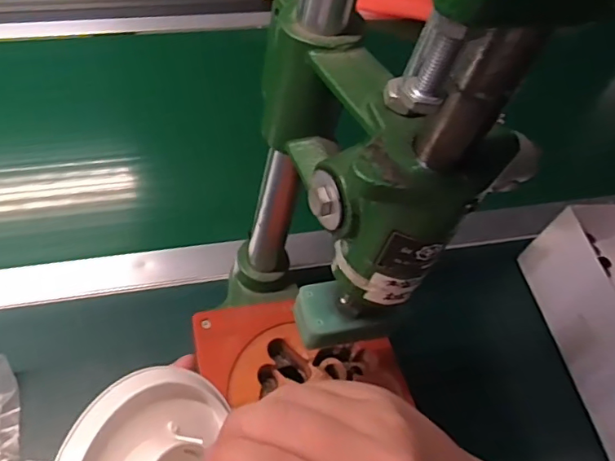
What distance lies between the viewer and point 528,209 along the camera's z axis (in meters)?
0.666

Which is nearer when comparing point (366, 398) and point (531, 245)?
point (366, 398)

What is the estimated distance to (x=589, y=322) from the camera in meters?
0.483

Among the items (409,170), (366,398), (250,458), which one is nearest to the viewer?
(409,170)

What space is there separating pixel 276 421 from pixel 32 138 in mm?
1159

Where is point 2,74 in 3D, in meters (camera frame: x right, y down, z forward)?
(-0.711, -0.359, 1.019)

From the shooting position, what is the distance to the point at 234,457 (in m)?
0.237

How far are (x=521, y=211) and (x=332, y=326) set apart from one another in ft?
1.469

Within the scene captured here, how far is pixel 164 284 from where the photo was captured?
0.473m

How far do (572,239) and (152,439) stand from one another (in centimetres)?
40.2

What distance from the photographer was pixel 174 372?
285 mm

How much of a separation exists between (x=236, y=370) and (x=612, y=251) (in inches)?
15.17

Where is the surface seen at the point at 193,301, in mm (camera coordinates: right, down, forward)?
(-128, 77, 547)

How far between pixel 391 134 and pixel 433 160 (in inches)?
0.79

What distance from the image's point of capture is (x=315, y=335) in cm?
30.3

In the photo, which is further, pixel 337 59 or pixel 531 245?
pixel 531 245

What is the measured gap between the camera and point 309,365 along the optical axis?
40.6 centimetres

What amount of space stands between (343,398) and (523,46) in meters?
0.173

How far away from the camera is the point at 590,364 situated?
48.5 centimetres

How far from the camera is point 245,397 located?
0.376 metres

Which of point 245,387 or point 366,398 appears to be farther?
point 245,387

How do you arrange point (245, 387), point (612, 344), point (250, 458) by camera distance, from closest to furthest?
point (250, 458), point (245, 387), point (612, 344)

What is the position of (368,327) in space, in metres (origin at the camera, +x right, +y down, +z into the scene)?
(0.032, 0.054, 0.310)
